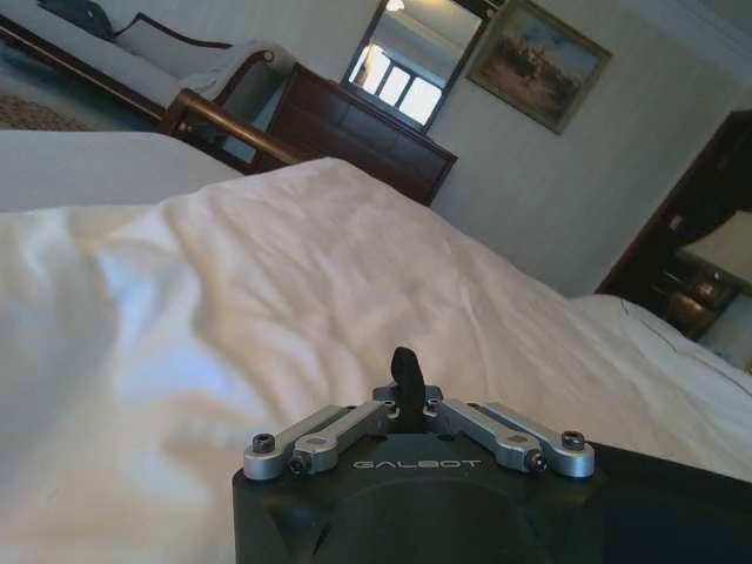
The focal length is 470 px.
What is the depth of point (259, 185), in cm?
78.2
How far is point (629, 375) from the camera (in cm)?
86.3
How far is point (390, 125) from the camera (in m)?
2.90
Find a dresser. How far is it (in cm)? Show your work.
Location: (320, 118)
Edges: (281, 97), (444, 179)
Span in pixels = sqrt((444 - 281)^2 + (179 - 97)^2) = 182 px
Actual span ≈ 113.7 cm
Depth = focal length * actual span / span in pixels = 470 * 113.7 / 182 = 293.6 cm
